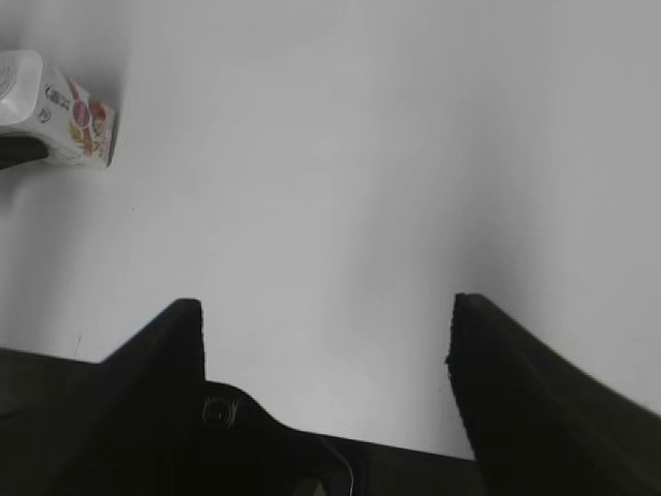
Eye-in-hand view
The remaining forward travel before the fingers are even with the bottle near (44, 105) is 259 millimetres.
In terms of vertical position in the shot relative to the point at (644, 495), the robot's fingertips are further up.
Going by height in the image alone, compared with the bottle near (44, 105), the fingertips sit lower.
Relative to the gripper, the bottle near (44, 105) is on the left.
